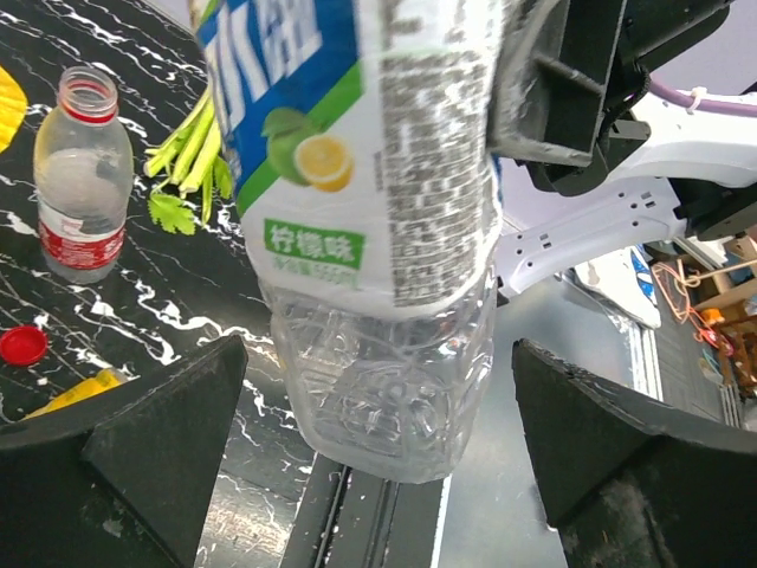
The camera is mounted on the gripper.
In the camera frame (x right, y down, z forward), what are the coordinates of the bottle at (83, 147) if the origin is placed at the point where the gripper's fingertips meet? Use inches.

(-7.8, -4.5, 6.2)

